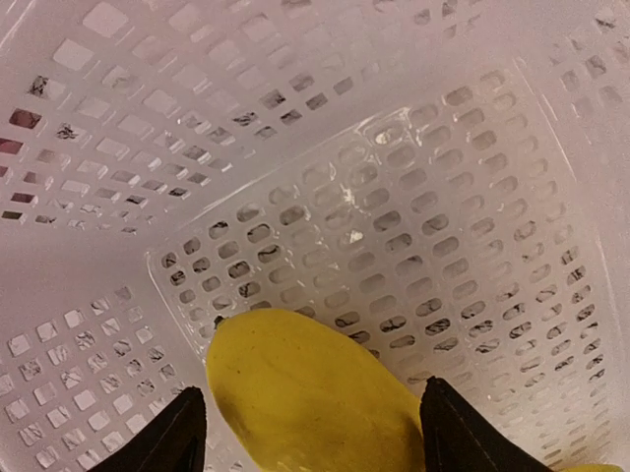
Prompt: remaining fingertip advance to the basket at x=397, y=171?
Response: Approx. 59 mm.

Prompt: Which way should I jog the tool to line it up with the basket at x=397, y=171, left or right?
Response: right

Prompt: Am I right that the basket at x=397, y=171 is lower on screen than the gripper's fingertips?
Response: No.

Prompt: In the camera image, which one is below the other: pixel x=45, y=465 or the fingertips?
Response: Pixel x=45, y=465.

